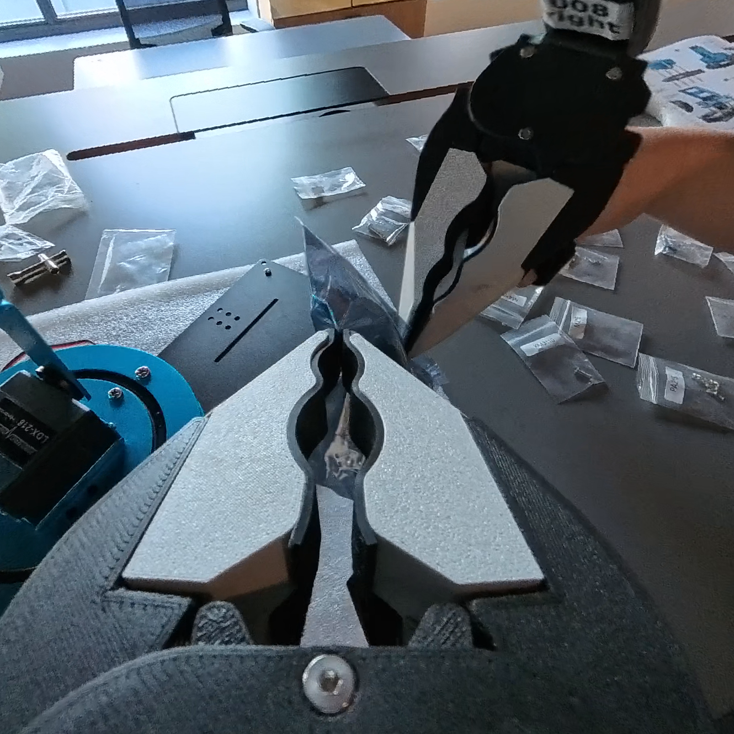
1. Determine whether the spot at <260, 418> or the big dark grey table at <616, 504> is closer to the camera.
spot at <260, 418>
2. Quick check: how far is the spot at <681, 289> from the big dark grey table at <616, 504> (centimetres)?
19.8
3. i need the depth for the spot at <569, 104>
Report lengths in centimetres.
20.7
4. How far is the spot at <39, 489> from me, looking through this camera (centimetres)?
14.7
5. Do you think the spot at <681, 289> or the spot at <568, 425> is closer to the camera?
spot at <568, 425>
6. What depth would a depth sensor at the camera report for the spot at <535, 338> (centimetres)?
31.9
